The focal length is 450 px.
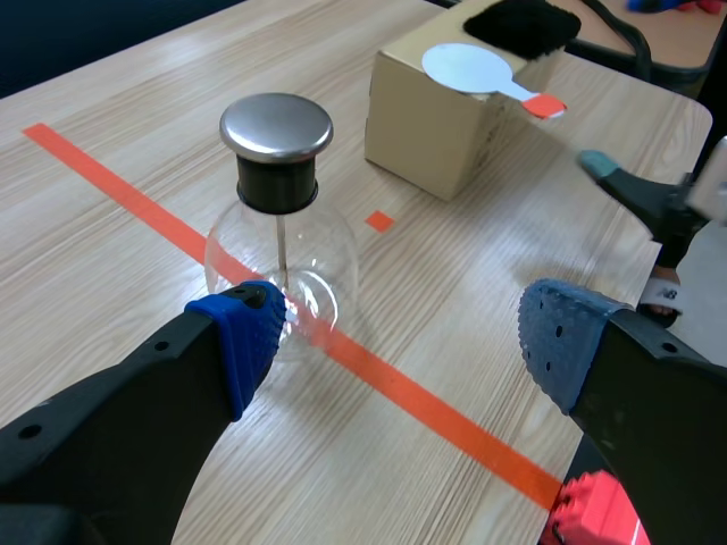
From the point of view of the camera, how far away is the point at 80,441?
6.5 centimetres

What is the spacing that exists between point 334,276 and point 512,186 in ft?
0.789

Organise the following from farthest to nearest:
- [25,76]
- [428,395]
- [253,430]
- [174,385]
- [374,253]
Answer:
[25,76] → [374,253] → [428,395] → [253,430] → [174,385]

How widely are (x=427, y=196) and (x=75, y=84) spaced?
0.382m

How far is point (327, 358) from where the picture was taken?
0.298 m

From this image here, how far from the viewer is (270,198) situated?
208 millimetres

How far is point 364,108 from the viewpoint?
471 mm

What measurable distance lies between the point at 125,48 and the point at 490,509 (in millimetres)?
621

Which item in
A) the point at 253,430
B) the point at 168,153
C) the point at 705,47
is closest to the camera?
the point at 253,430

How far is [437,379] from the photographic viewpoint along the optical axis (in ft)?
0.967

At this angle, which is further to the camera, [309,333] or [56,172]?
[56,172]

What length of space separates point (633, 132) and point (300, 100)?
0.435 meters

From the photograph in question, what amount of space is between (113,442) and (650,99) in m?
0.646

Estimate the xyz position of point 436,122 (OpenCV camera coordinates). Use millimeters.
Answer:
(54, -125, 349)

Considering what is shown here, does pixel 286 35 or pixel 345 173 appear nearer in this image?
pixel 345 173

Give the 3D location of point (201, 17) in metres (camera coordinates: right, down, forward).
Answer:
(-0.219, -0.349, 0.583)

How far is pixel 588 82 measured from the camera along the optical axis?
21.42 inches

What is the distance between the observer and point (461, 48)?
1.161 ft

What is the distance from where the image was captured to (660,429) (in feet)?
0.268

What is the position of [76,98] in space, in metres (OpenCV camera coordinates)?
(-0.292, -0.185, 0.443)

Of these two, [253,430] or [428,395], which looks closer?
[253,430]

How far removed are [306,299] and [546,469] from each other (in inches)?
6.88

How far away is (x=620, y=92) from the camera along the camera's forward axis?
53.5 centimetres
